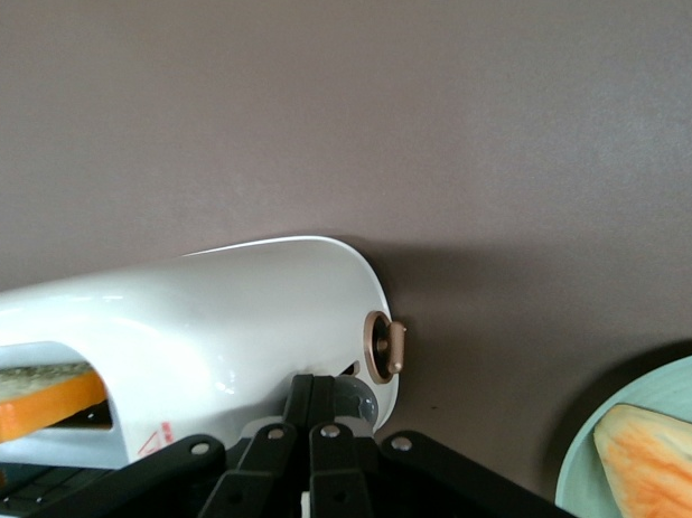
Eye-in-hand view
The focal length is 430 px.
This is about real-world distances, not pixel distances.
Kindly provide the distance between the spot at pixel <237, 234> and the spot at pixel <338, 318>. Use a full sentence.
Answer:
The spot at pixel <338, 318> lies at a distance from the spot at pixel <237, 234> of about 14.8 cm.
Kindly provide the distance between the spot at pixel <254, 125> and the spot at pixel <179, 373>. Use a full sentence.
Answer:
The spot at pixel <179, 373> lies at a distance from the spot at pixel <254, 125> of about 21.0 cm.
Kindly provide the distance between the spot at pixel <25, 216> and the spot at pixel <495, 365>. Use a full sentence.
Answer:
The spot at pixel <495, 365> lies at a distance from the spot at pixel <25, 216> of about 42.9 cm.
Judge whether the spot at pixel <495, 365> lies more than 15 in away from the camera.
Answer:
No
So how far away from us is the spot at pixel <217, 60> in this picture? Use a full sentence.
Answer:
The z-distance from the camera to the spot at pixel <217, 60> is 30.5 cm.
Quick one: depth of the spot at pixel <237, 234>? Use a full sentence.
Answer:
Seen from the camera, the spot at pixel <237, 234> lies at a depth of 31.2 cm.
